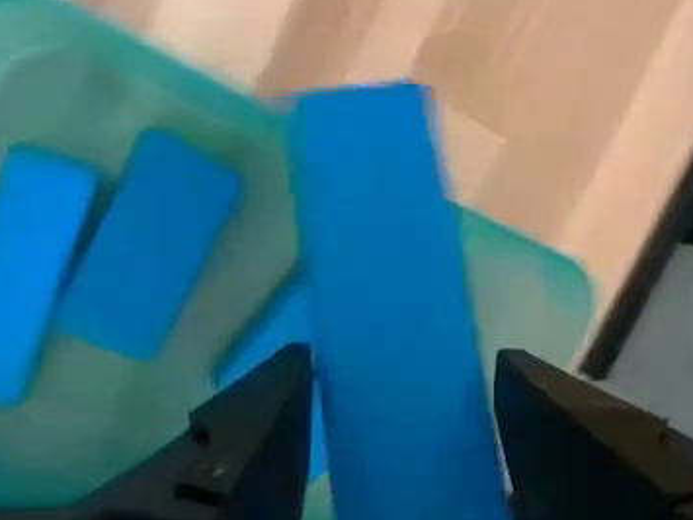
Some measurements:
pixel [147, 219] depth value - 17.6 centimeters.
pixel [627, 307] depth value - 28.5 centimeters.
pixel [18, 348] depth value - 18.2 centimeters.
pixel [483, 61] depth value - 23.0 centimeters.
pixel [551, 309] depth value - 20.3 centimeters.
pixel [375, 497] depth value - 9.5 centimeters.
